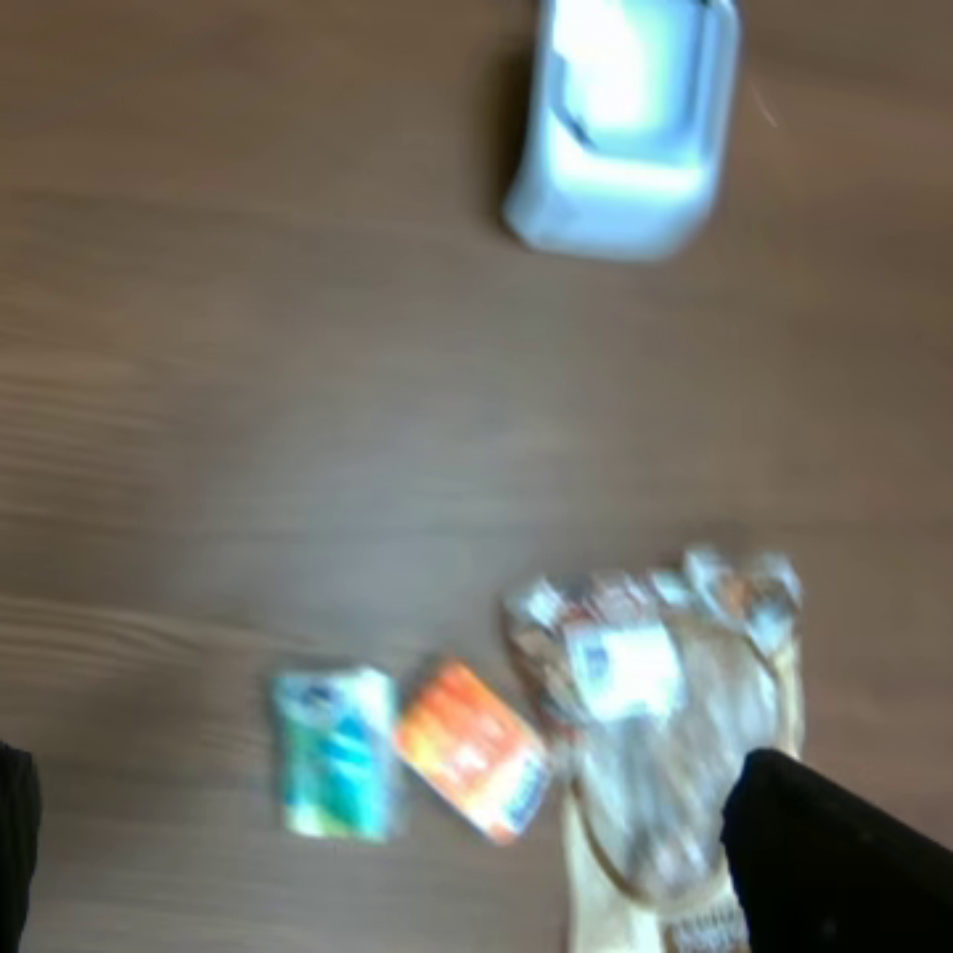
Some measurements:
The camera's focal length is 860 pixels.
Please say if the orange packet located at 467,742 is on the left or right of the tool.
Right.
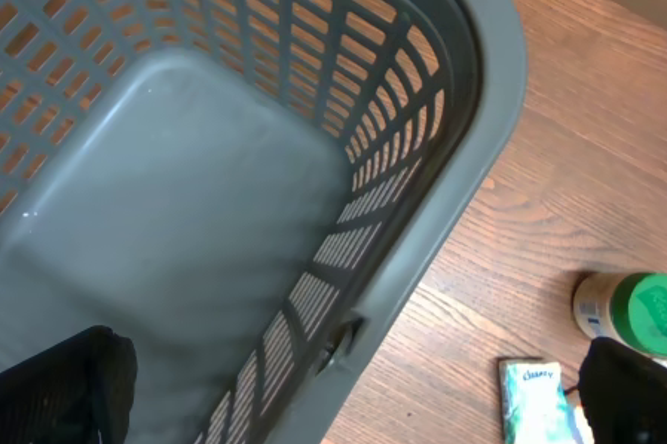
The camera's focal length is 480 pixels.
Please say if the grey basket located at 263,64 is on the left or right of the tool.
Left.
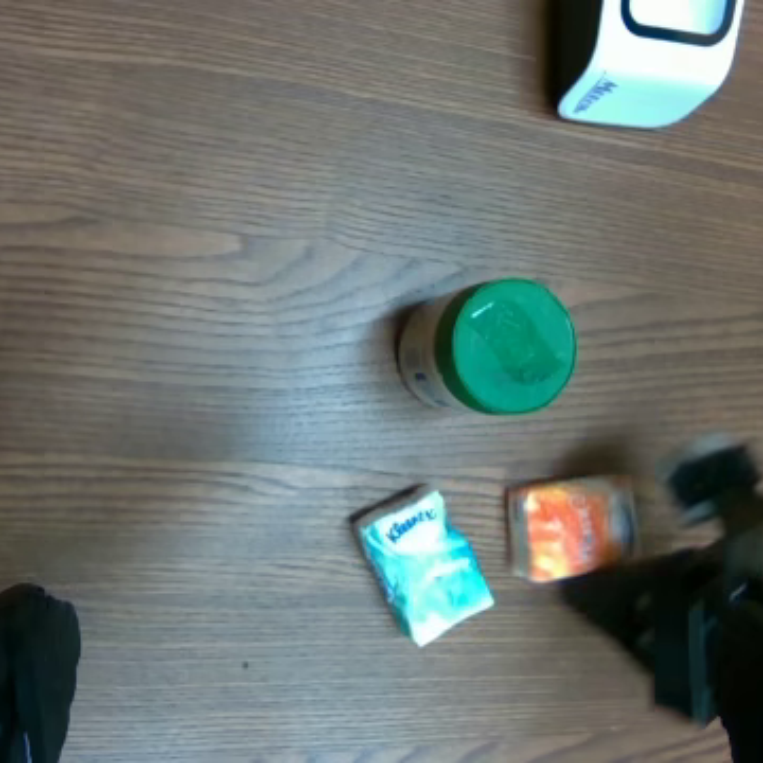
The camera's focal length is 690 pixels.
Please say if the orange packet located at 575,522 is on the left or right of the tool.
Right.
